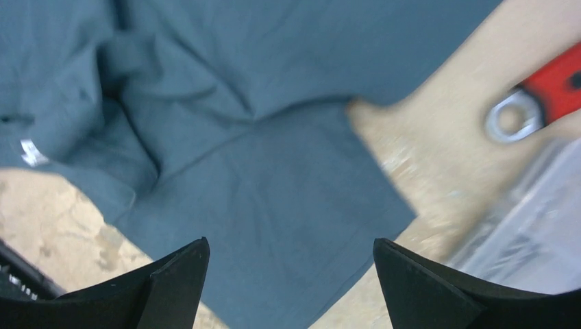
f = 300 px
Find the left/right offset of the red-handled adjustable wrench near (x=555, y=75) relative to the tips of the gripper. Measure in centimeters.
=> 16.5cm to the right.
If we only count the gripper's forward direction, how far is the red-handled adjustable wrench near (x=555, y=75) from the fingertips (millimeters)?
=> ~87mm.
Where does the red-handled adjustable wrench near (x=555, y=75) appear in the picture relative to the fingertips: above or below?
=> Above.
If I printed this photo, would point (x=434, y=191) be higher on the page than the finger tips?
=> Yes.
